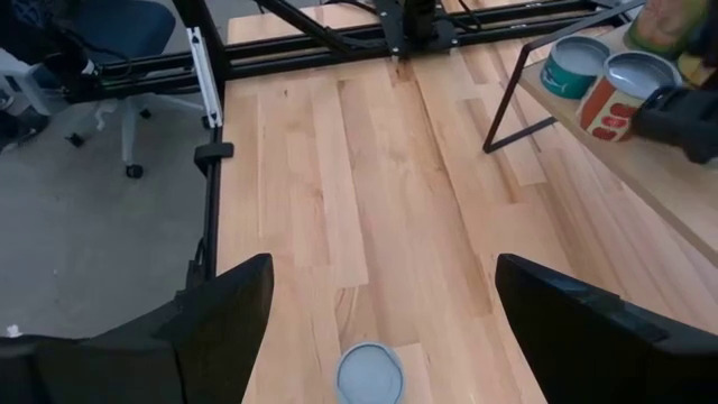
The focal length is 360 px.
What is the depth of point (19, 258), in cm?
144.5
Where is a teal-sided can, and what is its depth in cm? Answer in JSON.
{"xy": [579, 55], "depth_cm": 38.5}
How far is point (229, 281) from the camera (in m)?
0.083
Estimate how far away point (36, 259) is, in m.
1.439
